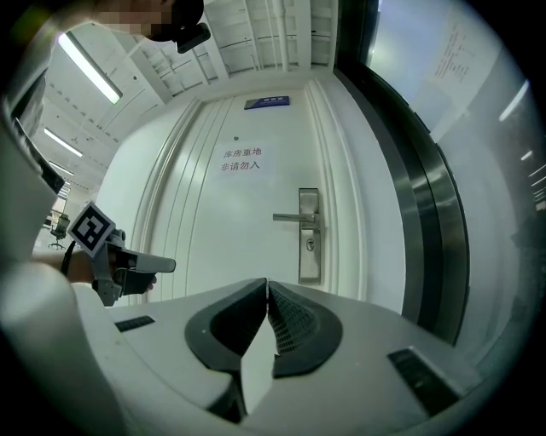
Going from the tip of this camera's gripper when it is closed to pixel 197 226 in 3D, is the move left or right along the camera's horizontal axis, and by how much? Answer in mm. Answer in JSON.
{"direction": "left", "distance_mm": 304}

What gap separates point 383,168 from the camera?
0.417 metres

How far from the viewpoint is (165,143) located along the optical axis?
0.633 metres

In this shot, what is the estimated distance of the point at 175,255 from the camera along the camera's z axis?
18.63 inches

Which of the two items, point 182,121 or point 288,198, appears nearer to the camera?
point 288,198

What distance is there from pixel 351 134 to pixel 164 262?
0.783 m

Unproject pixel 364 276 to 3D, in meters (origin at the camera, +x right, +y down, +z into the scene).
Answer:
(0.271, 0.175, 0.309)

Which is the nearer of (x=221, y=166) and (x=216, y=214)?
(x=216, y=214)

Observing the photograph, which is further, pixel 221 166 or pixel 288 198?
pixel 221 166

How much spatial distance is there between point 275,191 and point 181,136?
0.769 meters

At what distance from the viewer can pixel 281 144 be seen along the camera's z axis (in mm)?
549

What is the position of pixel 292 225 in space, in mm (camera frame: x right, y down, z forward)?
(70, 30, 443)

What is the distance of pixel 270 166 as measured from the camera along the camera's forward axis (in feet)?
1.710

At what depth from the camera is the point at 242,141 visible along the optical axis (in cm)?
58.8

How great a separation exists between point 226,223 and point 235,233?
5.8 cm

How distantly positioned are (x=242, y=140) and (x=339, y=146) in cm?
45.7

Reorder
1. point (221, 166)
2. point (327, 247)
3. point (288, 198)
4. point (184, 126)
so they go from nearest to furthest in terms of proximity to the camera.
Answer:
point (327, 247), point (288, 198), point (221, 166), point (184, 126)

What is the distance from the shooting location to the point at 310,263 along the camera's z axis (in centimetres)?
39.1

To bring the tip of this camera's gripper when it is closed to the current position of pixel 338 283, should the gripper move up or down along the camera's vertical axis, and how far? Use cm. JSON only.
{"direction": "down", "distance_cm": 14.6}

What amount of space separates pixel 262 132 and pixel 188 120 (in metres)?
0.628

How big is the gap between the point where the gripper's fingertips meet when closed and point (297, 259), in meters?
0.328

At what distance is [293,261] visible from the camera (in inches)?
16.09

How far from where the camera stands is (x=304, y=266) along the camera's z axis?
393 millimetres

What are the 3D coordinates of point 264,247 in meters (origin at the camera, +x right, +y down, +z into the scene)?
(-0.025, 0.106, 0.435)

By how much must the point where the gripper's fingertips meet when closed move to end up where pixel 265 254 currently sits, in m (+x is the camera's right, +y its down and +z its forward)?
(-0.014, 0.076, 0.322)

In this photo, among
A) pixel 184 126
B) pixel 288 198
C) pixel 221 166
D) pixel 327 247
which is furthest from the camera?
pixel 184 126

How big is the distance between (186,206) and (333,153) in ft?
2.200
